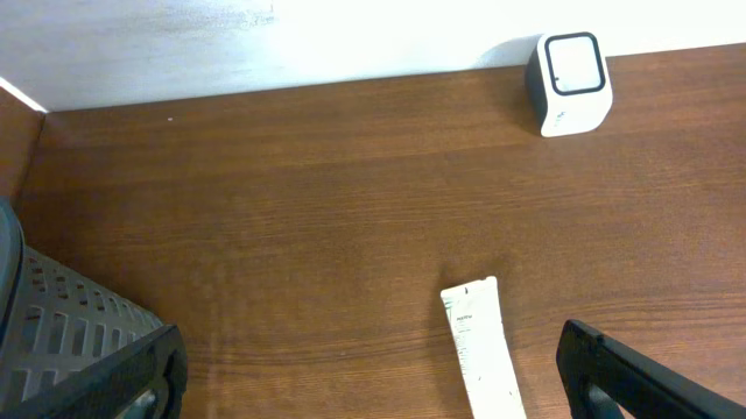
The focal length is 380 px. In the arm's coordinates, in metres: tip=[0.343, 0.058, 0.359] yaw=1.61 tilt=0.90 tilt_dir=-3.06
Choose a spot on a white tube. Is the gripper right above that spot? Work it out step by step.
White tube: pixel (470, 298)
Going straight down, the gripper lands at: (388, 378)
Gap right in the image ≈ 0.096 m
Gap up in the image ≈ 0.086 m
Image right, in the arm's axes = (cos(yaw), sin(yaw)) = (cos(1.61), sin(1.61)) = (-0.039, 0.999)
Image up, in the arm's axes = (-sin(yaw), cos(yaw)) = (-0.999, -0.039)
Move = gap right · image right + gap up · image up = 0.096 · (-0.039, 0.999) + 0.086 · (-0.999, -0.039) = (-0.090, 0.093) m
New position = tip + move = (0.343, 0.058) + (-0.090, 0.093) = (0.253, 0.151) m
Distance to move = √((-0.090)² + 0.093²) = 0.129 m
Lined up (within 0.02 m)? 0.129 ≥ 0.02, so no
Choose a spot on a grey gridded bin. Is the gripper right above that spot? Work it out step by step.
Grey gridded bin: pixel (71, 321)
Going straight down, the gripper lands at: (388, 378)
Gap right in the image ≈ -0.235 m
Gap up in the image ≈ 0.033 m
Image right, in the arm's axes = (cos(yaw), sin(yaw)) = (cos(1.61), sin(1.61)) = (-0.039, 0.999)
Image up, in the arm's axes = (-sin(yaw), cos(yaw)) = (-0.999, -0.039)
Move = gap right · image right + gap up · image up = -0.235 · (-0.039, 0.999) + 0.033 · (-0.999, -0.039) = (-0.024, -0.236) m
New position = tip + move = (0.343, 0.058) + (-0.024, -0.236) = (0.319, -0.178) m
Distance to move = √((-0.024)² + (-0.236)²) = 0.237 m
Lined up (within 0.02 m)? 0.237 ≥ 0.02, so no
